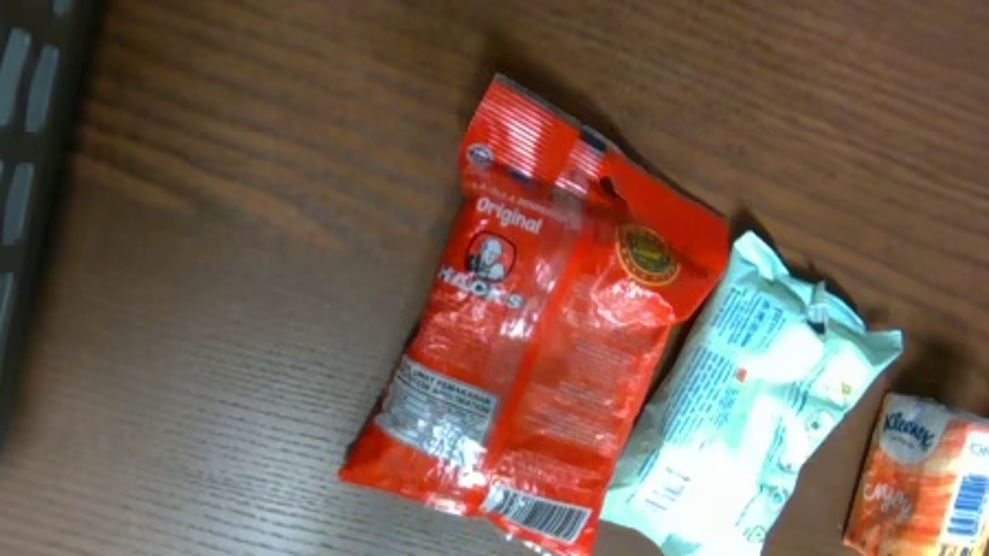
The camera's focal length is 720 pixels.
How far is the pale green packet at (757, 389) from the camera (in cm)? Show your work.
Actual size ≈ 12.6 cm
Edges: (659, 543), (823, 288)
Size in the image = sqrt((823 - 659)^2 + (543 - 288)^2) = 303 px
Depth = focal length * actual size / size in the image = 720 * 12.6 / 303 = 29.9 cm
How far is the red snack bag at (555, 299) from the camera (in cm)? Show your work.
Actual size ≈ 15.1 cm
Edges: (473, 513), (615, 147)
Size in the image = sqrt((615 - 473)^2 + (513 - 147)^2) = 393 px
Depth = focal length * actual size / size in the image = 720 * 15.1 / 393 = 27.7 cm
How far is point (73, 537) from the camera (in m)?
0.305
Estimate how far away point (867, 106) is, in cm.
28.9
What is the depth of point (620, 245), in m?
0.262
